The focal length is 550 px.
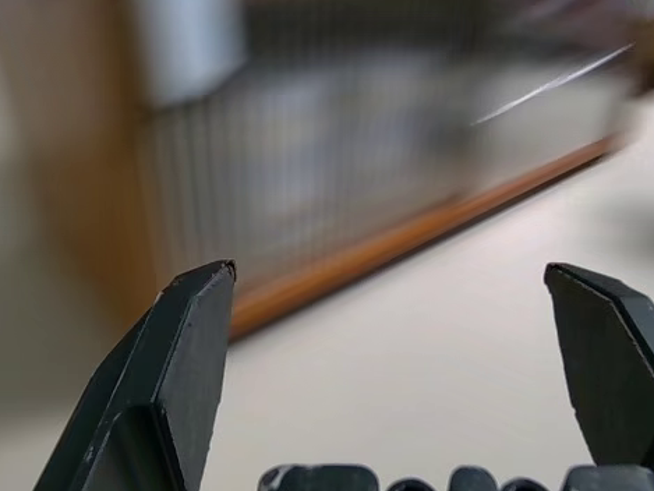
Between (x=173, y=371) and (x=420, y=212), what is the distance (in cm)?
25.6

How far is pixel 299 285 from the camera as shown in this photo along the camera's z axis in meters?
0.273

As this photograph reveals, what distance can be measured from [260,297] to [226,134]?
0.082 m

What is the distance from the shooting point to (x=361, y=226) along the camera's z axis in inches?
11.46

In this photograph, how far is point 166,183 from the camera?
20.5cm

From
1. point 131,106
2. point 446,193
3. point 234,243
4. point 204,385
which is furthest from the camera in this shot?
point 446,193

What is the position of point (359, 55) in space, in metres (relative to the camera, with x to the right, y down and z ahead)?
(0.014, -0.085, 0.245)

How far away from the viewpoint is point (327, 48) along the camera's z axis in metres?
0.232

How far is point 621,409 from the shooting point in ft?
0.258

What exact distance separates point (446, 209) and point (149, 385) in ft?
0.923

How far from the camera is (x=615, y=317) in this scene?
8.2 cm

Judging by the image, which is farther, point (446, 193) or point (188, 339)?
point (446, 193)

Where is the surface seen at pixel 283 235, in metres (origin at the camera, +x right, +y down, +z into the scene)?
(-0.020, -0.005, 0.260)

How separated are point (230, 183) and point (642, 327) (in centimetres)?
17.7

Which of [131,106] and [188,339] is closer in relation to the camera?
[188,339]

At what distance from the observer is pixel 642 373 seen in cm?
7.3

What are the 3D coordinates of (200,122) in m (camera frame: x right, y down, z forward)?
(-0.046, -0.045, 0.204)

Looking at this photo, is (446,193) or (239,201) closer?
(239,201)

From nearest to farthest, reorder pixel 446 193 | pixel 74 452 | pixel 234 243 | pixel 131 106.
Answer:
pixel 74 452 < pixel 131 106 < pixel 234 243 < pixel 446 193

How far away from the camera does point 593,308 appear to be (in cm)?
8.9

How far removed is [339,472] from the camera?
0.060 m

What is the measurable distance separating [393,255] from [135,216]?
0.146m
